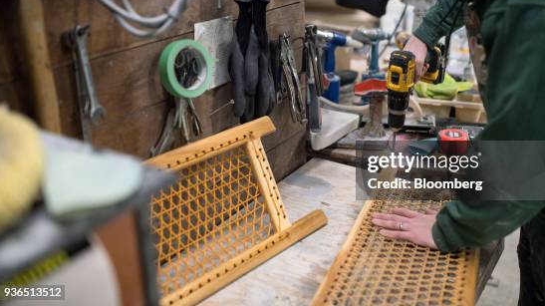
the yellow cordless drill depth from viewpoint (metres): 1.7
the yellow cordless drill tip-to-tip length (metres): 0.2
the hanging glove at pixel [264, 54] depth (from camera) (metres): 1.6
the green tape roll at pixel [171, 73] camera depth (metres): 1.4
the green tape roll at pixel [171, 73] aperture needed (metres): 0.1
